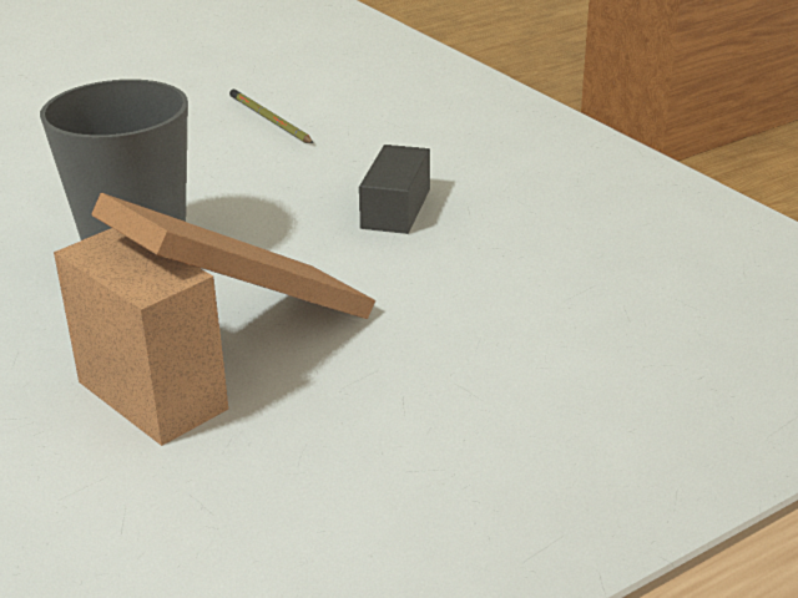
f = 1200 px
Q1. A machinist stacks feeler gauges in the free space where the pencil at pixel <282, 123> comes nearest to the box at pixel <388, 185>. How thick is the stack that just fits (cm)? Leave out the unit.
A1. 8

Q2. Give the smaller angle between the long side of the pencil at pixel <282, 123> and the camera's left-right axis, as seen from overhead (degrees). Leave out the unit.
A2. 54

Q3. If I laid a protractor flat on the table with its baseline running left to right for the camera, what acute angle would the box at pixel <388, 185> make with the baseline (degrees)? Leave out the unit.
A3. 76

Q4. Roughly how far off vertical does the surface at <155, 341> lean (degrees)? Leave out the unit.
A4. 0

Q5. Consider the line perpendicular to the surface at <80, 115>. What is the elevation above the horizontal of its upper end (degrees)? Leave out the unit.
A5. 7

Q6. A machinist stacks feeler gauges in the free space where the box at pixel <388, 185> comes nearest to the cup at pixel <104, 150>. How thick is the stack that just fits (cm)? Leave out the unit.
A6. 11

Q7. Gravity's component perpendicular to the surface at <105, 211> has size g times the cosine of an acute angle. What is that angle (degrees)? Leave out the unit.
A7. 53

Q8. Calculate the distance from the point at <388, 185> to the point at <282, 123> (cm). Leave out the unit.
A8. 18

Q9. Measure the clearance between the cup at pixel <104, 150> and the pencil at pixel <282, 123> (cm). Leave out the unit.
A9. 16

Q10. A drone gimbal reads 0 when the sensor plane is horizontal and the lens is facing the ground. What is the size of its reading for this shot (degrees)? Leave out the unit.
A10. 58

